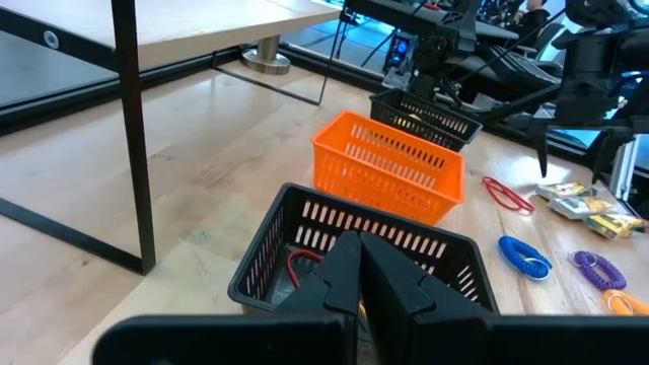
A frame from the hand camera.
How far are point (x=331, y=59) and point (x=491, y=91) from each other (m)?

0.474 m

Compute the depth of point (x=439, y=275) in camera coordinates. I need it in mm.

265 mm

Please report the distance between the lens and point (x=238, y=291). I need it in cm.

16.9 cm

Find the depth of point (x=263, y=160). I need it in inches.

14.9 in

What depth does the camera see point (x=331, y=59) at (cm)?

69.3 cm

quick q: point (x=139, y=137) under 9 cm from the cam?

no

